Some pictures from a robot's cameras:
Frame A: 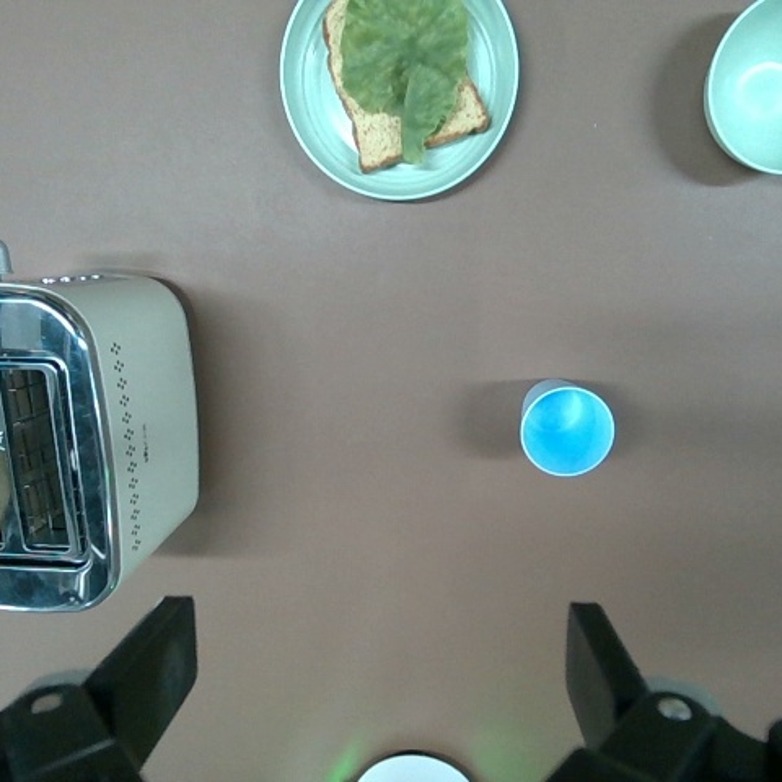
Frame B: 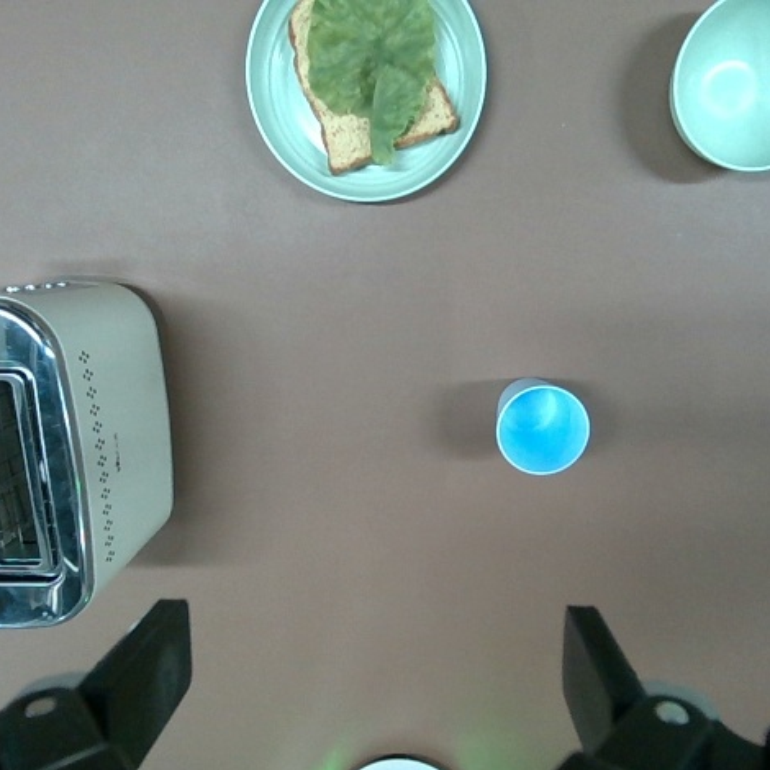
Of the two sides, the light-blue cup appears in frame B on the right.
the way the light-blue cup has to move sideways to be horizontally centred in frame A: left.
